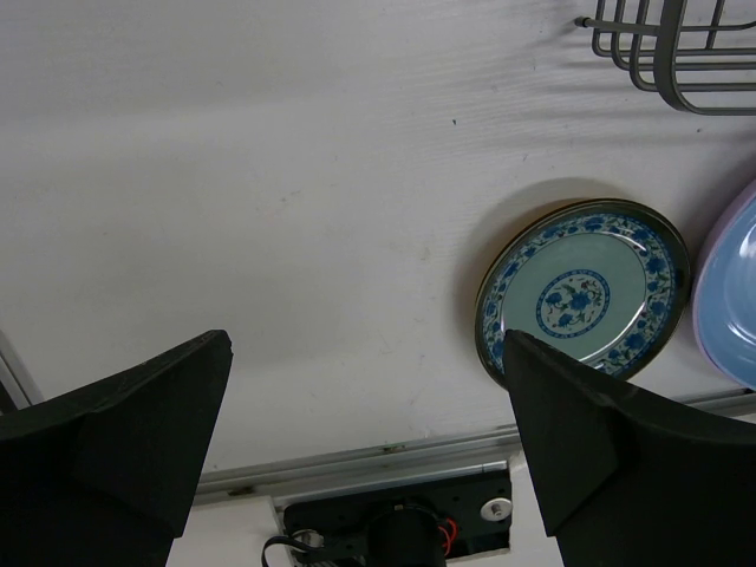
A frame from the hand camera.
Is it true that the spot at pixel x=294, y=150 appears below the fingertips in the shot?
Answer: no
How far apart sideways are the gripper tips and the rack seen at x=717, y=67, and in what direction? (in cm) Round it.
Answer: right 20 cm
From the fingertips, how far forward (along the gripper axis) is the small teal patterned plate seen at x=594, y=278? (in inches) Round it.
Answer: 5 in
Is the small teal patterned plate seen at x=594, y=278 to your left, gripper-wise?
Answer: no
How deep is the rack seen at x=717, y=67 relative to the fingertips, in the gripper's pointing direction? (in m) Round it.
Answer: 0.19 m
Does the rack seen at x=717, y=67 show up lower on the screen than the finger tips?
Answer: no
